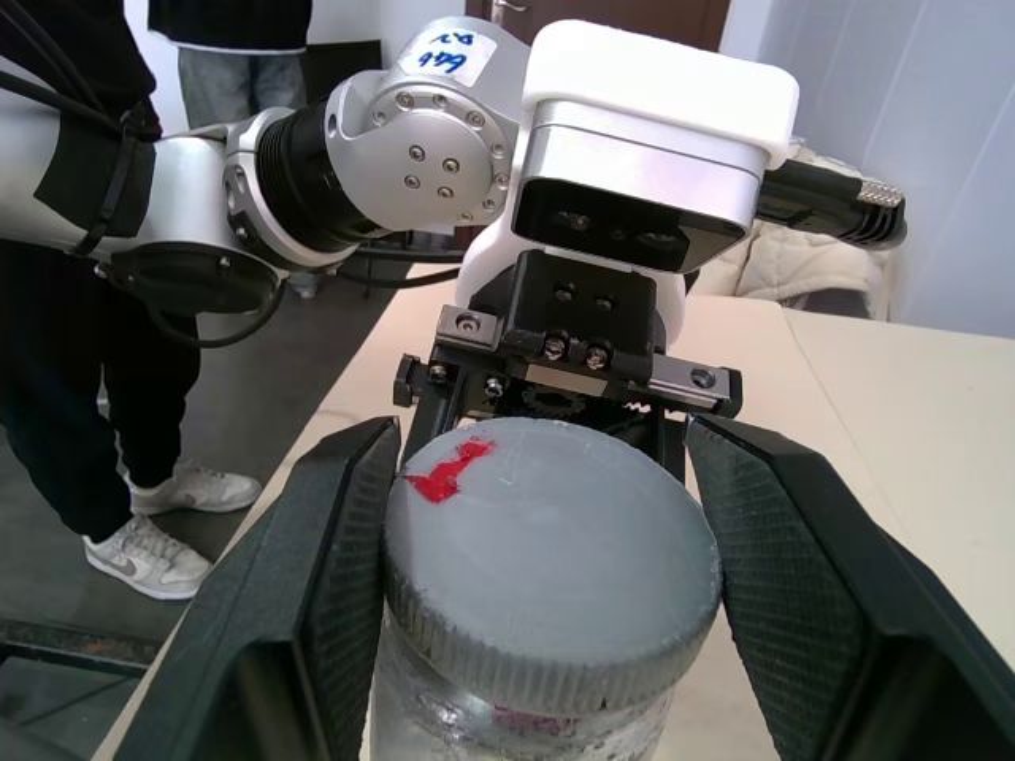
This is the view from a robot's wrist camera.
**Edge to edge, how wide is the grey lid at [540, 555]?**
1.7 inches.

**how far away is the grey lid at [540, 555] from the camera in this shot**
3.2 inches.

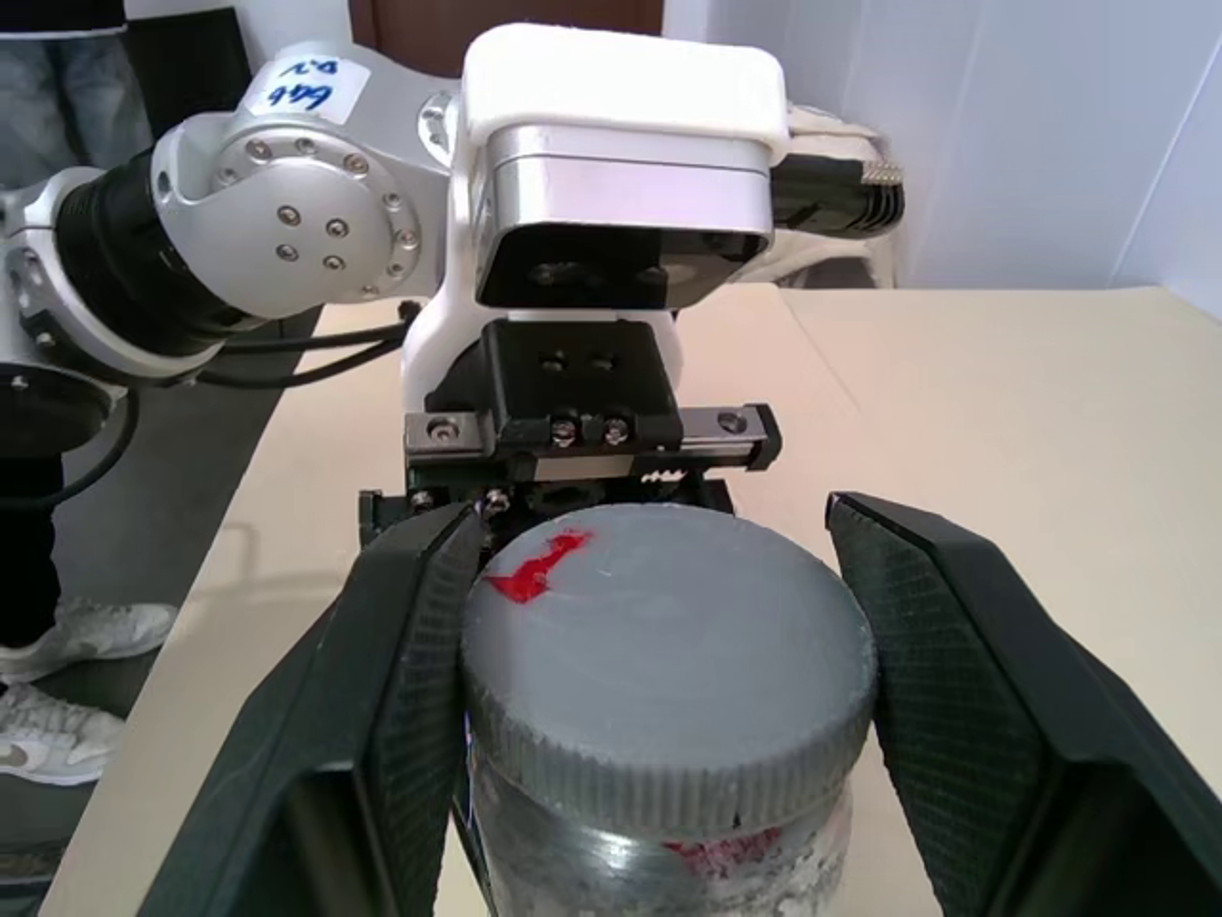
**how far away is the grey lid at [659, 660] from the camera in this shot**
3.1 inches.

